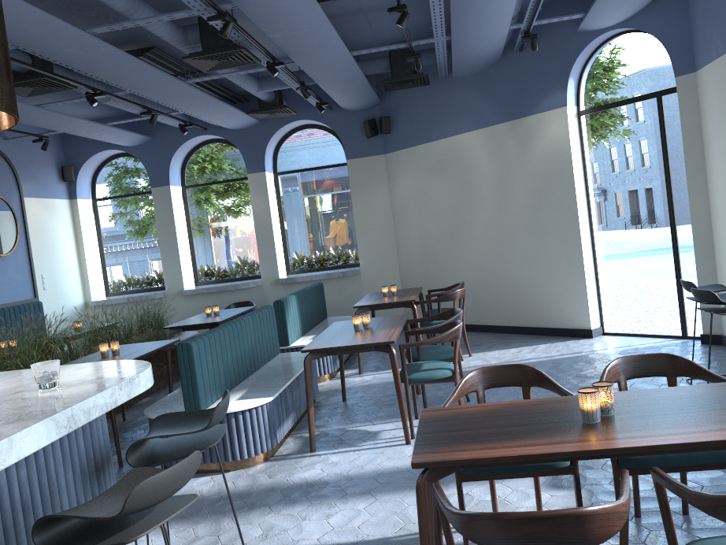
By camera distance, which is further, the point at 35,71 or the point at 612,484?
the point at 35,71

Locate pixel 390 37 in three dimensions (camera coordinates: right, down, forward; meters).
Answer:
(0.34, -2.92, 8.63)

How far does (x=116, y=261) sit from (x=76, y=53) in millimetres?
6416

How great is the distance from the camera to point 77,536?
209 centimetres

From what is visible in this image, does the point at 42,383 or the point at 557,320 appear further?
the point at 557,320

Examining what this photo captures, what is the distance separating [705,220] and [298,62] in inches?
175

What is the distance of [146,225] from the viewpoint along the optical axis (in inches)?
462

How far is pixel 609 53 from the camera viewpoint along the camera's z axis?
770cm

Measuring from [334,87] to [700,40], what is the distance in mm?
4127

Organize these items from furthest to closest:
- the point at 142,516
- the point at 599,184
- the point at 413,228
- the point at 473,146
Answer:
the point at 413,228
the point at 473,146
the point at 599,184
the point at 142,516

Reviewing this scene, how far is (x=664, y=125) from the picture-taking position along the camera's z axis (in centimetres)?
729

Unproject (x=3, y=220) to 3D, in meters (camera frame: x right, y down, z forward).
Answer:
(-4.97, -0.71, 9.58)

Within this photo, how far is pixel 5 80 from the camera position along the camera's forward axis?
273 centimetres

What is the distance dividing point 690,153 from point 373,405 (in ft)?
13.1

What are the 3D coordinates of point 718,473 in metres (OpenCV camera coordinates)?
(1.95, 1.10, 3.87)

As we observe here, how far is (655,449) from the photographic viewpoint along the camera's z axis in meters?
2.29

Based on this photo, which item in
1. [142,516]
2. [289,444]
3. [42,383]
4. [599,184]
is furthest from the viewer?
[599,184]

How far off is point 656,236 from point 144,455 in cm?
633

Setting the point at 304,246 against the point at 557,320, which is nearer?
the point at 557,320

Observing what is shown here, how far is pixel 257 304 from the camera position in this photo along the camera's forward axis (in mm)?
11072

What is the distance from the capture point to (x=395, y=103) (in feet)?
33.7

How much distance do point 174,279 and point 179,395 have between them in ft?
19.5

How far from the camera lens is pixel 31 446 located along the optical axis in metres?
2.12
